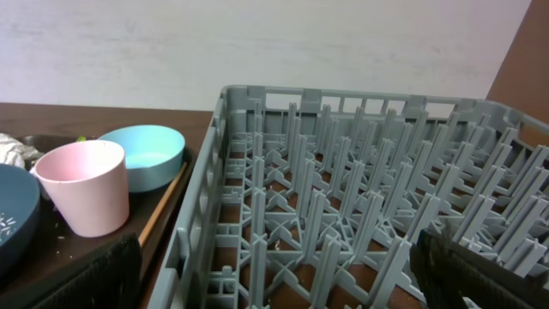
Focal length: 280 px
**Question:** In three-dimensional space, how far apart are the spot at pixel x=407, y=104 and the spot at pixel x=423, y=40?
**Answer:** I'd say 185 mm.

**Question:** In three-dimensional space, how far apart are the spot at pixel x=235, y=70 and the spot at pixel x=238, y=233?
**Answer:** I'd say 374 mm.

**Question:** In three-dimensional space, how far apart are the spot at pixel x=136, y=249 and the spot at pixel x=467, y=130?
**Answer:** I'd say 568 mm.

**Question:** depth of the spot at pixel x=136, y=249
**Answer:** I'd estimate 93 mm.

**Question:** Please compare the spot at pixel x=235, y=70 and the spot at pixel x=464, y=293 and say which is nearer to the camera.
**Answer:** The spot at pixel x=464, y=293 is nearer.

**Question:** Depth-wise, the spot at pixel x=407, y=104 or the spot at pixel x=423, y=40: which comes first?
**Answer:** The nearer one is the spot at pixel x=407, y=104.

